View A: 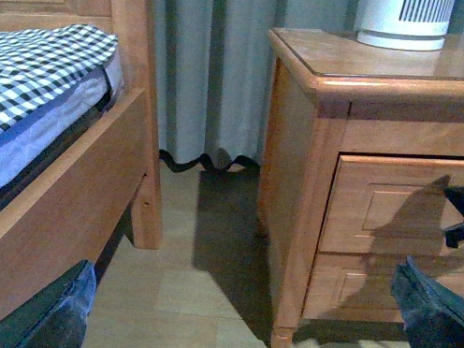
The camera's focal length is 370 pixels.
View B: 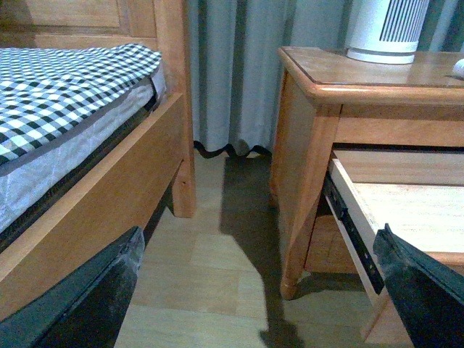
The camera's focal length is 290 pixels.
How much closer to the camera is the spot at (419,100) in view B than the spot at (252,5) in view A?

0.597 m.

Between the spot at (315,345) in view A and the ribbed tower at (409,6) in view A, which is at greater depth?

The spot at (315,345) in view A.

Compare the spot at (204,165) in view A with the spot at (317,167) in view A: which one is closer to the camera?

The spot at (317,167) in view A.

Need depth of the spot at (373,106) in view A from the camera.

0.419 m.

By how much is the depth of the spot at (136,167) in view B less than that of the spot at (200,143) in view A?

0.744 m.

